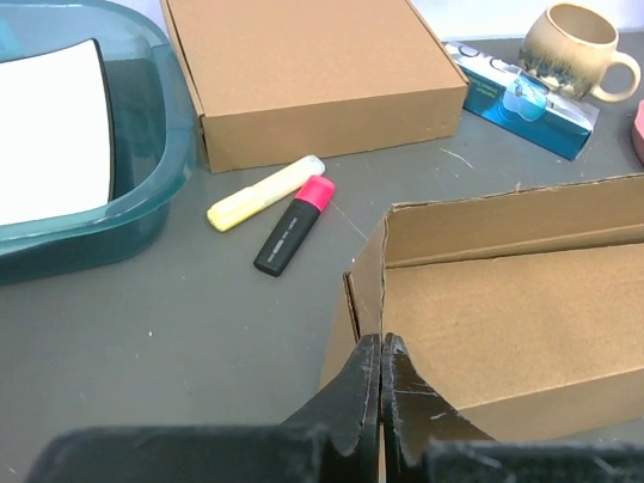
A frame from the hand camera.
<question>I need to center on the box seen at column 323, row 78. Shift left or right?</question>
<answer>Left</answer>
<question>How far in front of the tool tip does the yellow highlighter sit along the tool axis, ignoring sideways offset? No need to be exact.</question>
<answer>235 millimetres</answer>
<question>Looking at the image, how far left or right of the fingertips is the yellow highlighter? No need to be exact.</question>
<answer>110 millimetres to the left</answer>
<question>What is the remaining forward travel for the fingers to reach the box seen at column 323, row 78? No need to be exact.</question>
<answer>340 millimetres</answer>
